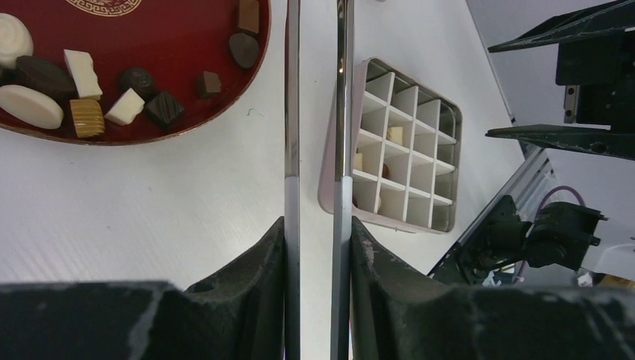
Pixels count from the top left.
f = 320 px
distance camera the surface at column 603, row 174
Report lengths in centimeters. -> 66.2 cm
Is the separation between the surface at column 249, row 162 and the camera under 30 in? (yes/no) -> yes
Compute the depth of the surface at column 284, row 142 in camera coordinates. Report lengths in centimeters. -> 36.7 cm
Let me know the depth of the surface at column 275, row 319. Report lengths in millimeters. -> 87 mm
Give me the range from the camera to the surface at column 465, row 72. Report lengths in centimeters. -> 57.2 cm
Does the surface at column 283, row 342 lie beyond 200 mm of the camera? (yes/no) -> no
